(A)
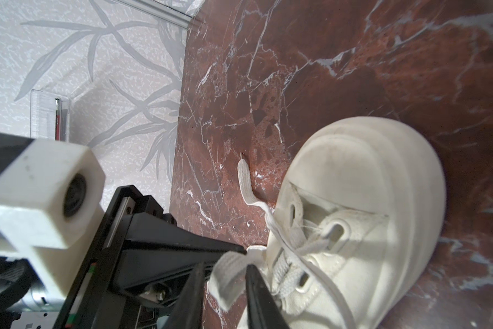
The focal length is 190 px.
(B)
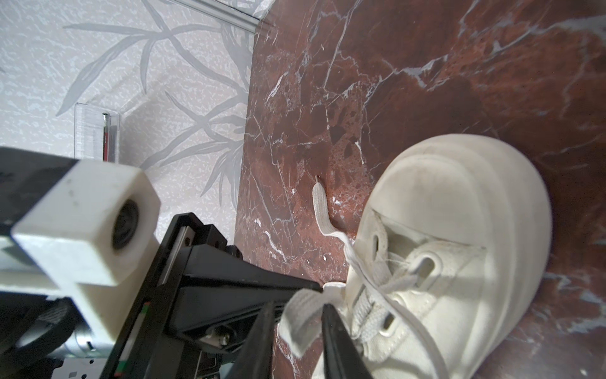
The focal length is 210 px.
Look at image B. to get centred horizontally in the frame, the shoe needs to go left.
